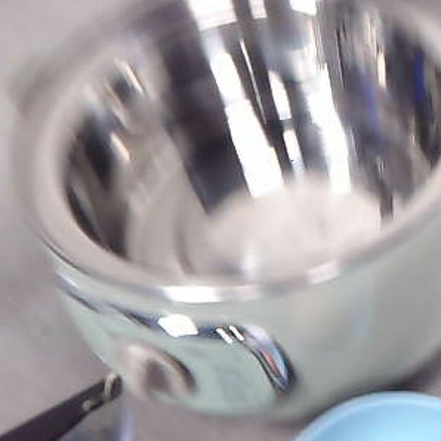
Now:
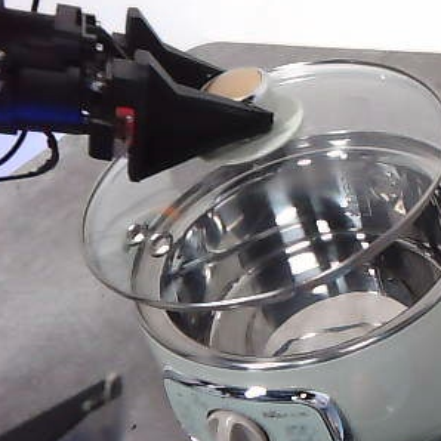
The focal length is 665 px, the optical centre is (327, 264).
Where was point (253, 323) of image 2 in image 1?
[181, 211]
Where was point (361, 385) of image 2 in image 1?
[311, 326]
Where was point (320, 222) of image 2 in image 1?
[275, 85]
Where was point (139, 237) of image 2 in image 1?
[31, 93]
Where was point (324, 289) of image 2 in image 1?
[277, 175]
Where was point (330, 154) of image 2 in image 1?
out of view
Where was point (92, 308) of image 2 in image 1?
out of view
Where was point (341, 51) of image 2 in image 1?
out of view
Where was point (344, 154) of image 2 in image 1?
out of view
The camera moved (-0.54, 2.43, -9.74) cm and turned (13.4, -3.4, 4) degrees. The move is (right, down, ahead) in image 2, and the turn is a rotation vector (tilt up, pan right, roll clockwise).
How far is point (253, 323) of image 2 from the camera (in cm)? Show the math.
In image 1: (181, 211)
Lens distortion: small
Corrected for the turn = (181, 211) rotated by (-13.4, 3.4, -4) degrees = (223, 376)
Parallax in y = 376 − 323 = 53 px
Pixels from centre = 376 − 264 = 112 px
Depth = (focal length × move down − pixels from centre × move ahead) / parallax = (665 × 2.43 − 112 × (-9.74)) / 53 = (1615.95 − (-1090.88)) / 53 = 2706.83 / 53 = 51.1 cm
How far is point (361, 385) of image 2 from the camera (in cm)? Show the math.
In image 1: (311, 326)
Lens distortion: small
Corrected for the turn = (311, 326) rotated by (-13.4, 3.4, -4) degrees = (361, 489)
Parallax in y = 489 − 385 = 104 px
Pixels from centre = 489 − 264 = 225 px
Depth = (focal length × move down − pixels from centre × move ahead) / parallax = (665 × 2.43 − 225 × (-9.74)) / 104 = (1615.95 − (-2191.5)) / 104 = 3807.45 / 104 = 36.6 cm
